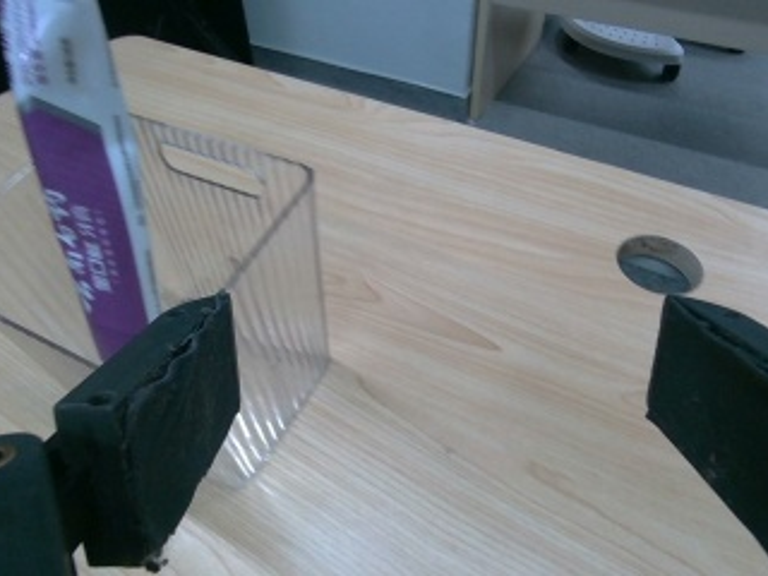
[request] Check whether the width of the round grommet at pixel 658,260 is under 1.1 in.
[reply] no
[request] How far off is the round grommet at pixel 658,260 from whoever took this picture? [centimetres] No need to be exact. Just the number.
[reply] 32
